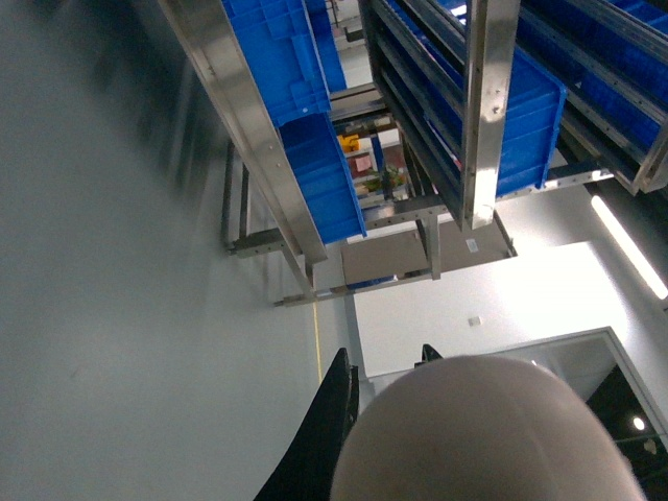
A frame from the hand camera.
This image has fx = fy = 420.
The tray at x=326, y=186 — depth?
=> 3.9 ft
The spot at x=575, y=68 — depth?
=> 5.0 ft
The spot at x=401, y=66 — depth?
=> 5.3 ft
The spot at x=318, y=444 — depth?
=> 0.3 ft
The spot at x=303, y=96 — depth?
=> 3.1 ft
The spot at x=636, y=169 — depth?
=> 4.5 ft
Would you say the spot at x=347, y=199 sits under 1.8 ft away from the camera? Answer yes or no.
=> no
